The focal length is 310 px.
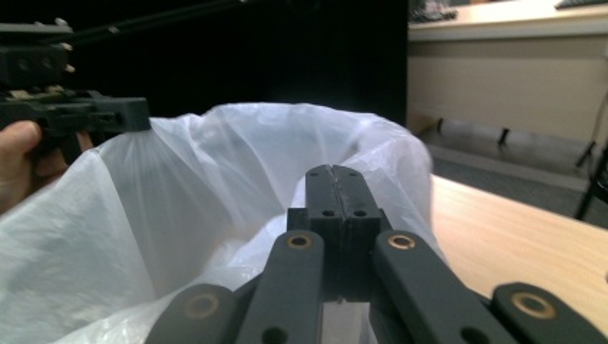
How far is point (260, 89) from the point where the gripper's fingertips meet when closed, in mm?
1487

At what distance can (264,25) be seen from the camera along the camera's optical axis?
4.735 ft

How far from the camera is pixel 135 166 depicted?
0.745 feet

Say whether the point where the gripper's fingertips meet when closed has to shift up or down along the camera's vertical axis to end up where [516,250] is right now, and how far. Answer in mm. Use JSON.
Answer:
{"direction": "down", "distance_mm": 101}

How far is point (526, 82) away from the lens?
1.378m

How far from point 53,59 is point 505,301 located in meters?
0.329

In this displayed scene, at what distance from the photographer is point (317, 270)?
63 mm

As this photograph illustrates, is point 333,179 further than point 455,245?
No

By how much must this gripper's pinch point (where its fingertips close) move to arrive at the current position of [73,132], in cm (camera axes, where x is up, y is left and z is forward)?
(3.9, 18.5, 12.5)

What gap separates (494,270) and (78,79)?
1318mm

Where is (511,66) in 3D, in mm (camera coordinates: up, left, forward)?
(483, -948, 1403)

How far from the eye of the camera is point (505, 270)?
1.358 ft

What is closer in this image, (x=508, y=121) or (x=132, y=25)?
(x=132, y=25)

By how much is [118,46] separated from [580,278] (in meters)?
1.386

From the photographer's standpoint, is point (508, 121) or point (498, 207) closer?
point (498, 207)

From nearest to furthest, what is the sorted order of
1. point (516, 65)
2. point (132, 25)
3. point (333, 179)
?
point (333, 179)
point (132, 25)
point (516, 65)

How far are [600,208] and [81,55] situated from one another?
2044 mm

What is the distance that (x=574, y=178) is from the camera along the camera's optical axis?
1.436m

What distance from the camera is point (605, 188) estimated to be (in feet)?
2.801

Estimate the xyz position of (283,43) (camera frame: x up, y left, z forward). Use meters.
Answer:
(0.635, 0.096, 1.526)

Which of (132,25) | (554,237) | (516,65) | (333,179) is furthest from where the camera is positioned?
(516,65)

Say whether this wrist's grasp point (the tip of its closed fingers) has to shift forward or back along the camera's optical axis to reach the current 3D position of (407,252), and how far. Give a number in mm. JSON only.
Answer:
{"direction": "back", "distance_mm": 43}

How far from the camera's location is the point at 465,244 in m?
0.466

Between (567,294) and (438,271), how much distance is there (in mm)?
437

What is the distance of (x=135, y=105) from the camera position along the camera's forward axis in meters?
0.222

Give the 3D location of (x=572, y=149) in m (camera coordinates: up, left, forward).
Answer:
(0.122, -1.422, 1.625)

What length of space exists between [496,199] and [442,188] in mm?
92
